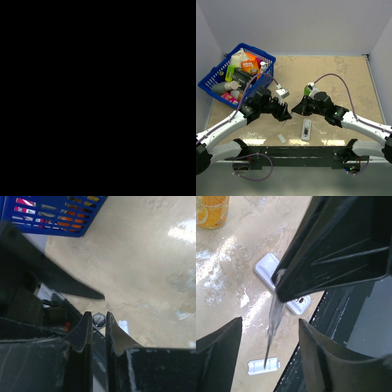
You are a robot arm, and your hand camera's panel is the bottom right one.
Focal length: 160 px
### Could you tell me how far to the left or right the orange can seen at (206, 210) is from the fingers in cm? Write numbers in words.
Nine centimetres left.

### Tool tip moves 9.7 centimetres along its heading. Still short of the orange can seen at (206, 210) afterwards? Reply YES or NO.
YES.

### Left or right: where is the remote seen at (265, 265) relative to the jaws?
Left.

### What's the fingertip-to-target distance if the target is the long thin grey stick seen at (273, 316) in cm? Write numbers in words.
One centimetre.

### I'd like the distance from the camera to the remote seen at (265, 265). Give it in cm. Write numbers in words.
Twenty-nine centimetres.

